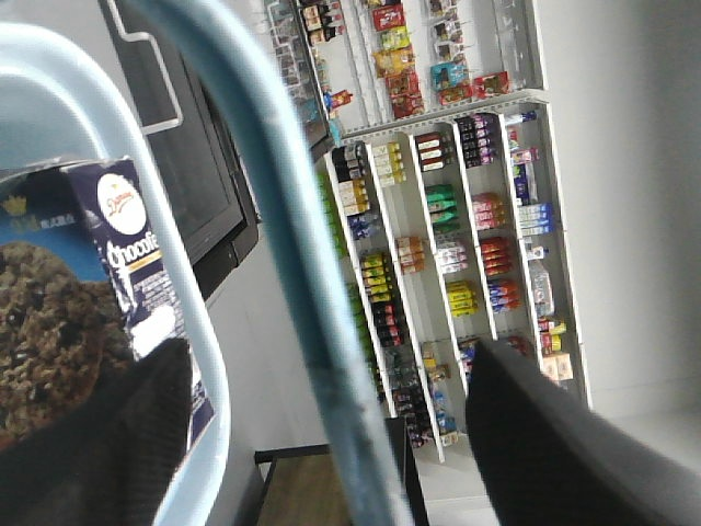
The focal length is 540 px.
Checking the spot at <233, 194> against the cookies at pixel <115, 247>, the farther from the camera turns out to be the spot at <233, 194>.
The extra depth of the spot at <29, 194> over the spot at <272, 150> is 11 centimeters.
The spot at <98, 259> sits 19 centimeters from the camera.
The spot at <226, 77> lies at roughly 8 centimeters from the camera.
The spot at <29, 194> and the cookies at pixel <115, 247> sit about 3 centimeters from each other.
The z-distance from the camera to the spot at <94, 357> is 20 centimeters.
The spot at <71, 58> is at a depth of 21 centimeters.
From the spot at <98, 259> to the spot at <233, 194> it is 60 centimeters.
